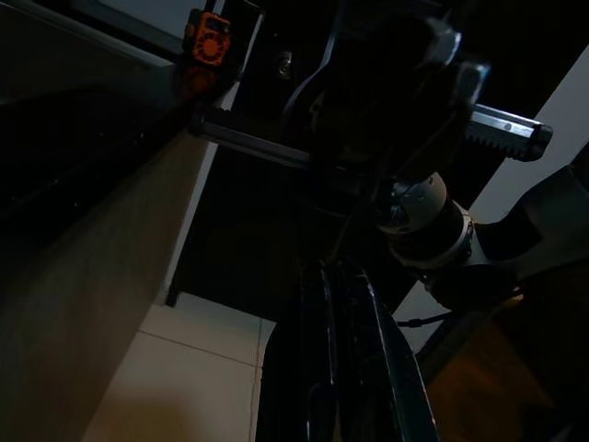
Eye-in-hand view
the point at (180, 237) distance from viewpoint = 1.058 m
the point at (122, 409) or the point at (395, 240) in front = The point at (395, 240)
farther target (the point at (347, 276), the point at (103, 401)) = The point at (103, 401)
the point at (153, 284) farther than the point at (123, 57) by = 0.230 m
